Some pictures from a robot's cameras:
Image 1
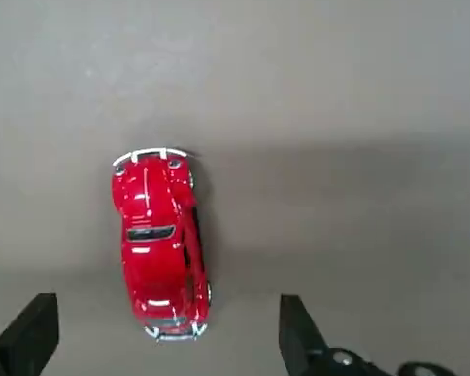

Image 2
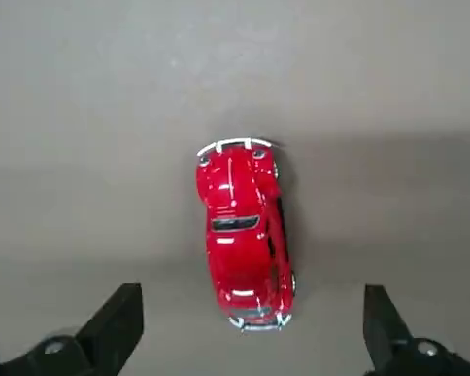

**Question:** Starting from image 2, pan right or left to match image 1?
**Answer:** right

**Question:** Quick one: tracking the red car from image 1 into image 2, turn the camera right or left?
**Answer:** right

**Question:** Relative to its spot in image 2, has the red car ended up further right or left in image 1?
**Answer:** left

